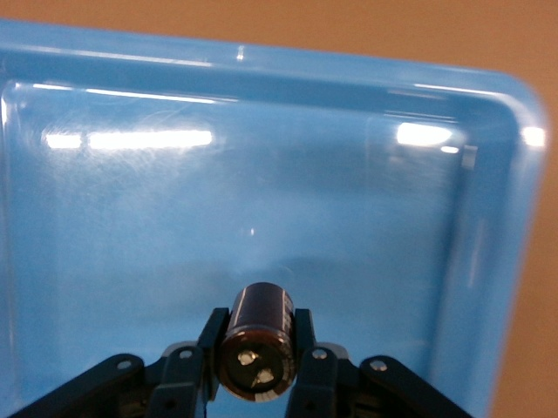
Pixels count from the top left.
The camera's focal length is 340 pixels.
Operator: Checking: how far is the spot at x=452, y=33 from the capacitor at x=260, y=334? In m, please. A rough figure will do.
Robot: 0.20 m.
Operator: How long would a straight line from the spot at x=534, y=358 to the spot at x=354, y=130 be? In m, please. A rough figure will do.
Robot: 0.21 m.
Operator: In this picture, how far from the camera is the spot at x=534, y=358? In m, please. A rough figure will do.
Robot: 0.24 m.
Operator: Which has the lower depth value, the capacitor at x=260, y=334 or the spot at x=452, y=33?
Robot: The capacitor at x=260, y=334.
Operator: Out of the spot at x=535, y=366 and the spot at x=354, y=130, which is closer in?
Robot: The spot at x=354, y=130.
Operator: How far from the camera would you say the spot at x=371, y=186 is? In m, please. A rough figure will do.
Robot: 0.21 m.
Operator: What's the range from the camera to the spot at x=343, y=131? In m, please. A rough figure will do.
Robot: 0.21 m.
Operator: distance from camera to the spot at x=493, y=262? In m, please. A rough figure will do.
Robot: 0.20 m.
